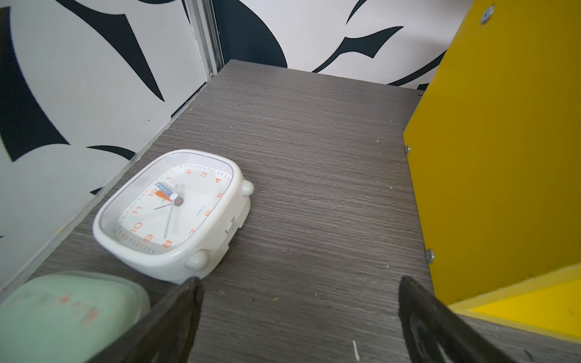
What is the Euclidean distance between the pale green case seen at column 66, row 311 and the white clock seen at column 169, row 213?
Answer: Around 6.3 centimeters.
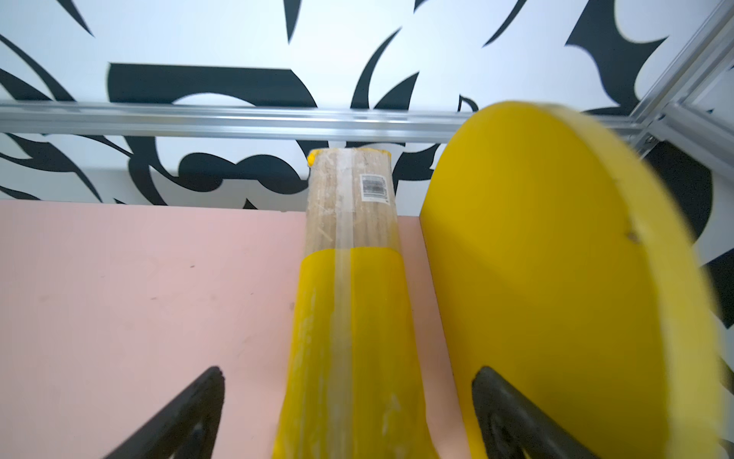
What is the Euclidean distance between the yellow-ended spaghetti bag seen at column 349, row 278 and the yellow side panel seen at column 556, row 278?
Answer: Around 10.5 centimeters.
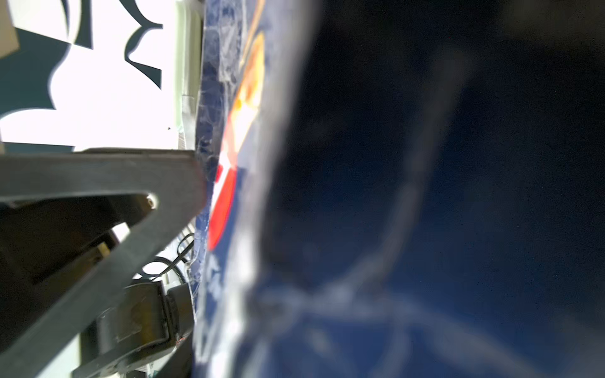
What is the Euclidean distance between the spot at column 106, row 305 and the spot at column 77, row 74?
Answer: Around 50.2 centimeters.
